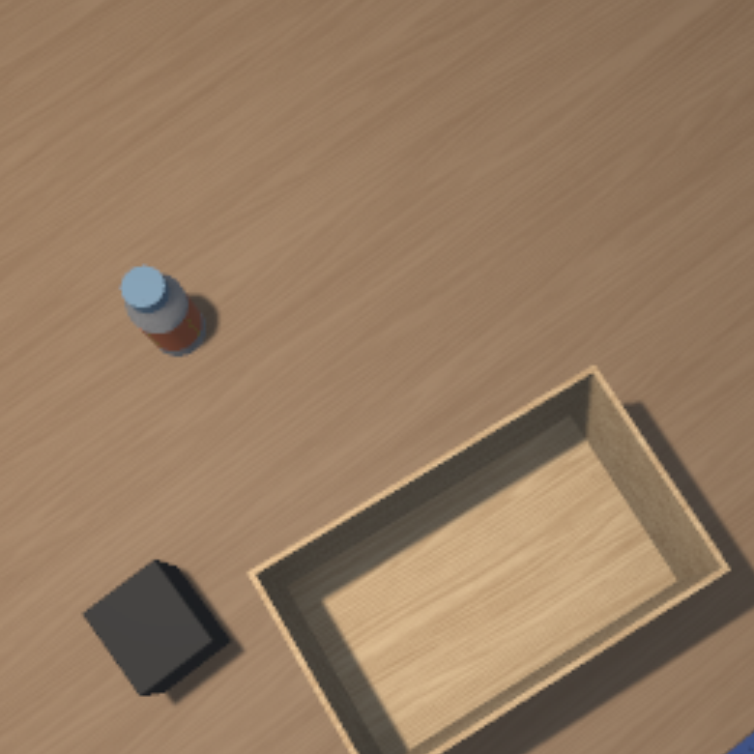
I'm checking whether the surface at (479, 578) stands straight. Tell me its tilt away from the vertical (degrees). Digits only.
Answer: 90
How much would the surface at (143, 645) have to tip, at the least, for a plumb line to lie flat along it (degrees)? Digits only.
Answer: 90
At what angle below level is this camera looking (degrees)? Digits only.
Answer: 74
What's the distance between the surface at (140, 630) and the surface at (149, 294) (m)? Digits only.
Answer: 0.229
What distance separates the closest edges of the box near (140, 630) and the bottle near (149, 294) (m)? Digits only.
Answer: 0.162
